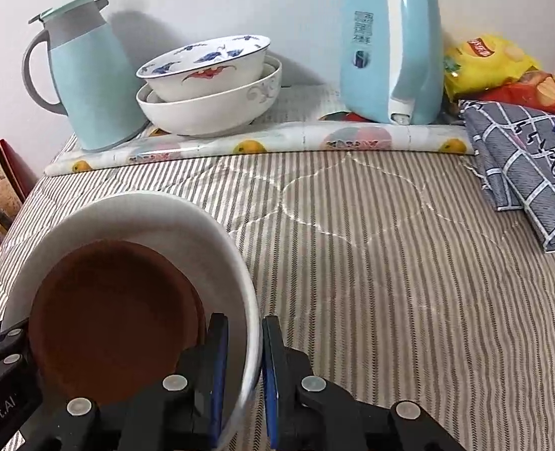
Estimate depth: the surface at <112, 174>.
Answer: 373 mm
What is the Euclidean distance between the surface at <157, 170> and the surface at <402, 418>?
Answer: 371 mm
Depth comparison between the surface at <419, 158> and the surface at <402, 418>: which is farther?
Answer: The surface at <419, 158>
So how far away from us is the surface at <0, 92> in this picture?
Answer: 429 mm
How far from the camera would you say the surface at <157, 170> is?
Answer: 362 mm
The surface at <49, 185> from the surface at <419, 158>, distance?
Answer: 526 mm
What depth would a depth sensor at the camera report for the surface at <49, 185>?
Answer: 382 mm
